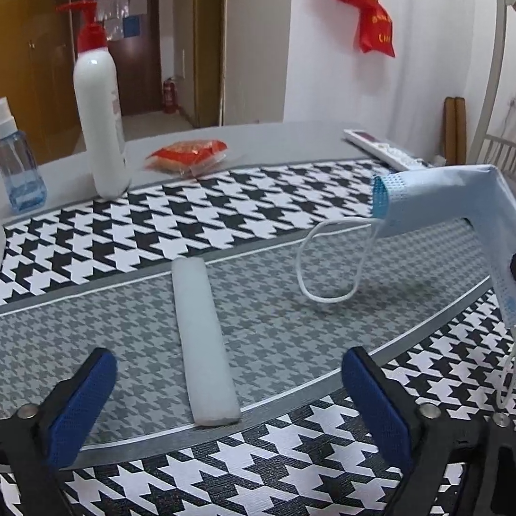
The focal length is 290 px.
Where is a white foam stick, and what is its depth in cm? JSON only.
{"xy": [214, 401], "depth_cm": 12.2}
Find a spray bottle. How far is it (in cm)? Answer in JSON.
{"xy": [95, 79], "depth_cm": 18.8}
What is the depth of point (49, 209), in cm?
25.9
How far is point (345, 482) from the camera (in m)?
0.099
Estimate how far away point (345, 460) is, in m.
0.107
